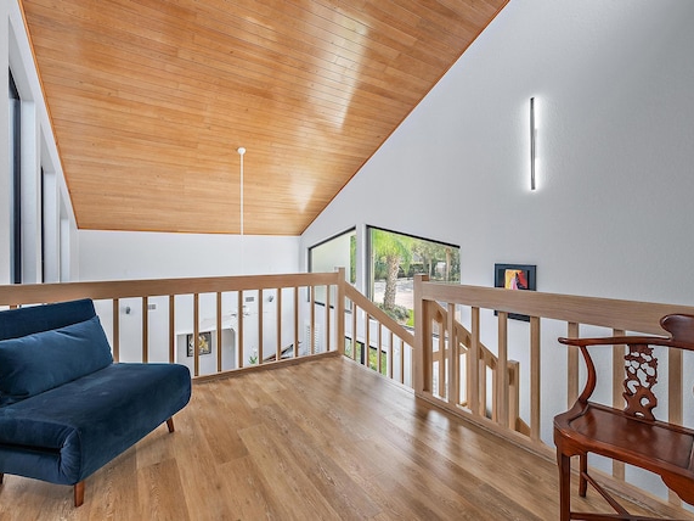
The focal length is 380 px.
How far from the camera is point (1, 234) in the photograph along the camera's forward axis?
237 cm

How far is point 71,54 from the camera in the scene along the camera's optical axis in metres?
3.20

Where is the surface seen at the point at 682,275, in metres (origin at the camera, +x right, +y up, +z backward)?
(2.45, -0.11, -2.83)

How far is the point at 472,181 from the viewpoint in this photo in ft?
13.8

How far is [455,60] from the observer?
4359 mm

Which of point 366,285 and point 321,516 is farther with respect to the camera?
point 366,285

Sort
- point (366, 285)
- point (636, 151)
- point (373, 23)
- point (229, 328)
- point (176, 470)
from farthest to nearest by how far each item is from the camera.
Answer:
1. point (229, 328)
2. point (366, 285)
3. point (373, 23)
4. point (636, 151)
5. point (176, 470)

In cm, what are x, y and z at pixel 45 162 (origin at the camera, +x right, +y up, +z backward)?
(-313, 101, -380)

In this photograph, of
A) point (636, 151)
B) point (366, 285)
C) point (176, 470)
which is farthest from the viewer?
point (366, 285)

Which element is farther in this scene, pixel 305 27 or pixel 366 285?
pixel 366 285

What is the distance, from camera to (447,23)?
386 cm

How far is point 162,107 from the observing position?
3.93 m

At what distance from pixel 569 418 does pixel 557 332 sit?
7.80 feet

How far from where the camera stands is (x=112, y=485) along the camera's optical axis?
1641 millimetres

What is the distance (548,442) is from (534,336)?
8.22 ft

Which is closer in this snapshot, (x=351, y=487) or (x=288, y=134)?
(x=351, y=487)

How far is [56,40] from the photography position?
3.07 meters

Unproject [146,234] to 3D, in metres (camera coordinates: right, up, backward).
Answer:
(-3.38, 0.44, -6.22)

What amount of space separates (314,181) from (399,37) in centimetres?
260

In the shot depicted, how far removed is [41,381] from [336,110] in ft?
13.0

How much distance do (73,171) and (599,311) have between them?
5.39 meters

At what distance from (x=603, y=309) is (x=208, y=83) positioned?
12.7 ft

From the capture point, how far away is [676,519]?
145 centimetres
